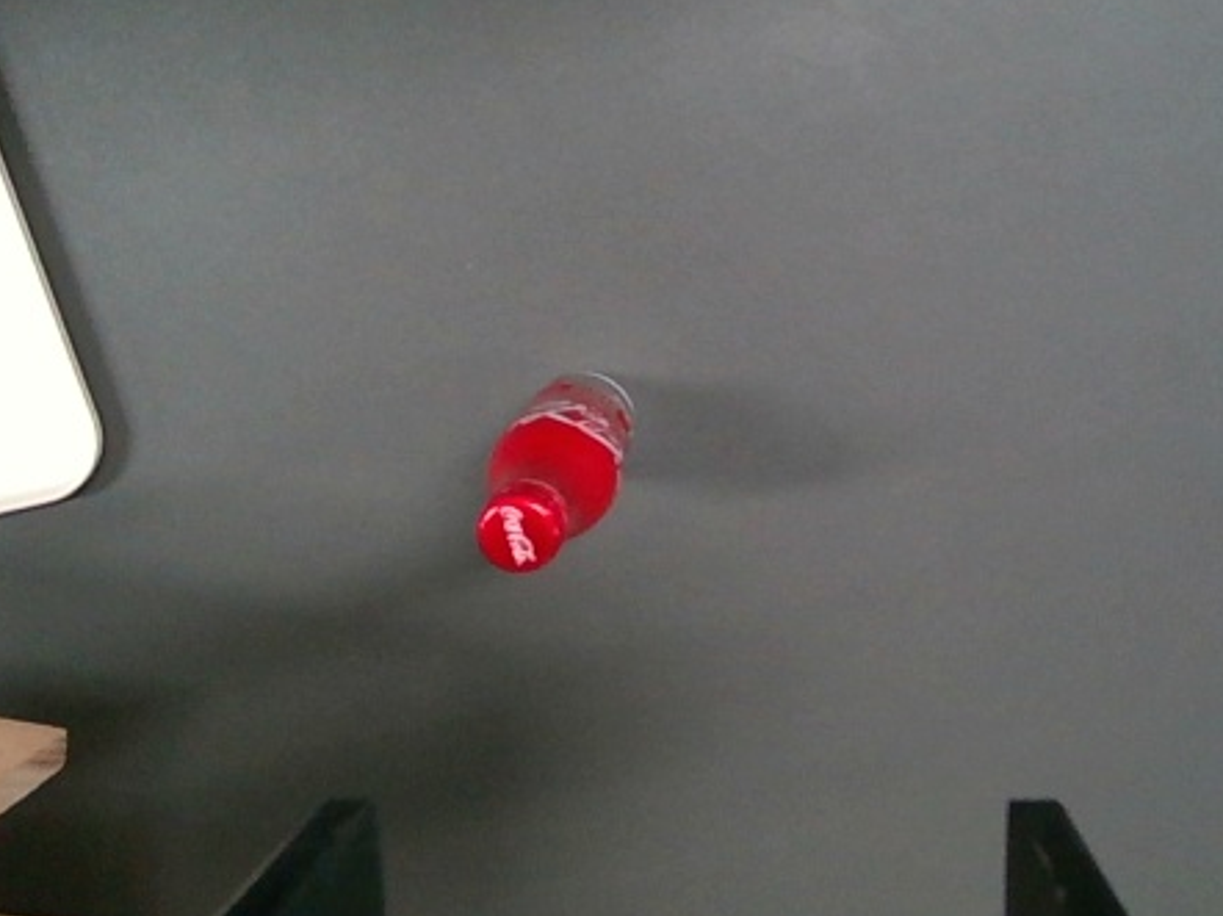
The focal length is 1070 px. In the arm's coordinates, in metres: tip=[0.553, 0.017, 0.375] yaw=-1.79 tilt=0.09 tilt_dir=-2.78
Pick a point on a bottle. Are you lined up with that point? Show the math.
Bottle: at (560, 452)
Spot straight below the gripper: (693, 402)
Error right in the image ≈ -0.049 m
Error up in the image ≈ 0.003 m
Image right, in the arm's axes = (cos(yaw), sin(yaw)) = (cos(-1.79), sin(-1.79)) = (-0.217, -0.976)
Image up, in the arm's axes = (-sin(yaw), cos(yaw)) = (0.976, -0.217)
Move = error right × image right + error up × image up = -0.049 × (-0.217, -0.976) + 0.003 × (0.976, -0.217) = (0.014, 0.047) m
New position = tip + move = (0.553, 0.017) + (0.014, 0.047) = (0.567, 0.064) m
Distance to move = √(0.014² + 0.047²) = 0.049 m
Lined up (within 0.02 m)? 0.049 ≥ 0.02, so no
